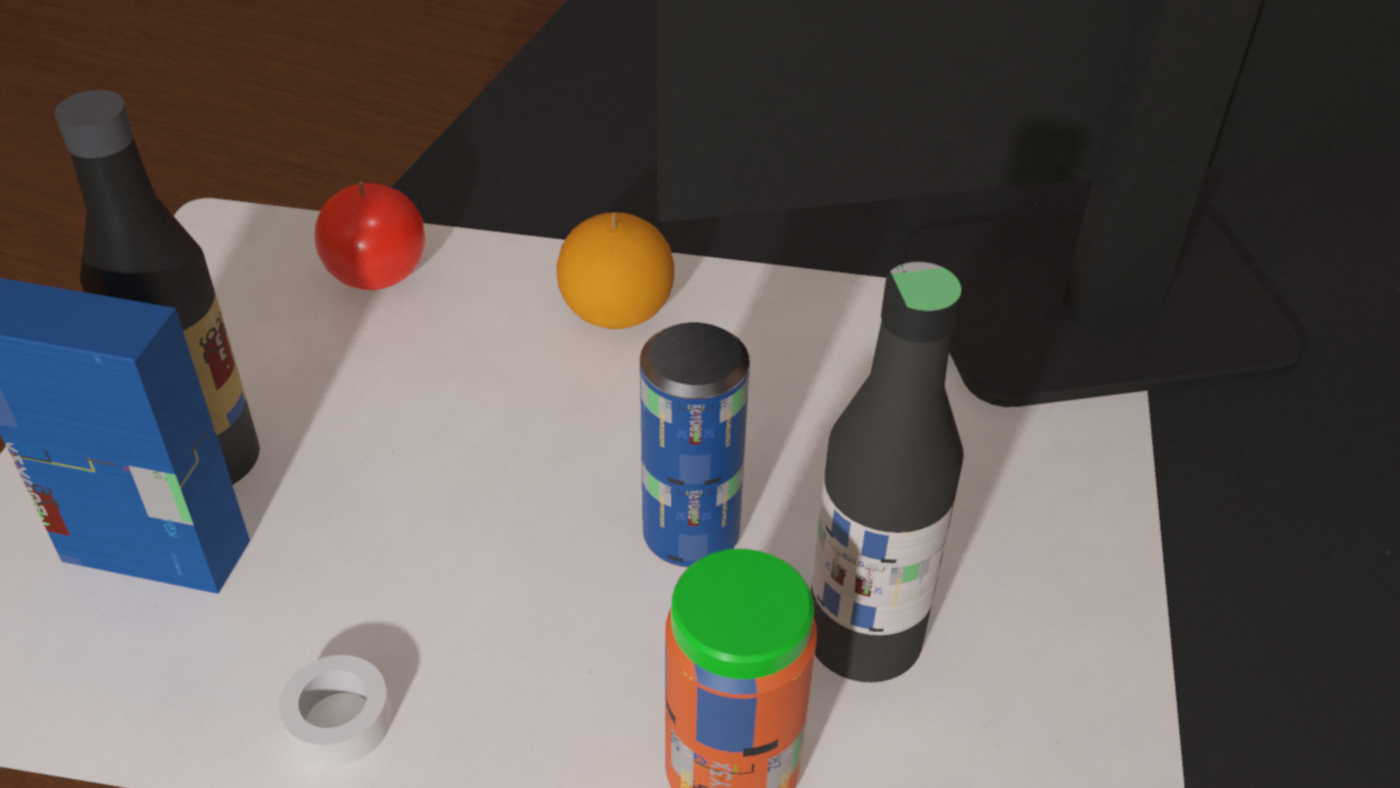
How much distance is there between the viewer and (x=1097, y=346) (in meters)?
0.861

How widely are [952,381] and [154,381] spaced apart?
45.8 centimetres

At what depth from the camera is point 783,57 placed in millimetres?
729

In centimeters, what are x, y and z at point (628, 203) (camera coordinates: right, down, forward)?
(-5.0, -13.3, 97.5)

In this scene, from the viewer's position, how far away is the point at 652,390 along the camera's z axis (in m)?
0.659

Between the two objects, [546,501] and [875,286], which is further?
[875,286]

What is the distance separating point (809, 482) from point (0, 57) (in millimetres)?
1979

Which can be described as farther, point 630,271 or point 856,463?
point 630,271

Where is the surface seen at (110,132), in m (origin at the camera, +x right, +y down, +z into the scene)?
(-0.267, -0.119, 0.631)

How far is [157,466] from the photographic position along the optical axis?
659 mm

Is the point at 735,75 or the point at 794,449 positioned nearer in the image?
the point at 735,75

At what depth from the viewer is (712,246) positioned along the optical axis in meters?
0.942

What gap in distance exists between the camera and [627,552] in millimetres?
750

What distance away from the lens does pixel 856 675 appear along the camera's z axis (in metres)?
0.690

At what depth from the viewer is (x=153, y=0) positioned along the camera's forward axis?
7.847ft

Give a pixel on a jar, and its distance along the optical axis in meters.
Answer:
(738,672), 0.551 meters

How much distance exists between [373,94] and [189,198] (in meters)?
0.353

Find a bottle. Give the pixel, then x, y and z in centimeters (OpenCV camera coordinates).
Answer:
(890, 487), at (8.1, 4.0, 59.5)

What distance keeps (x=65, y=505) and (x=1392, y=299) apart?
81.2 cm
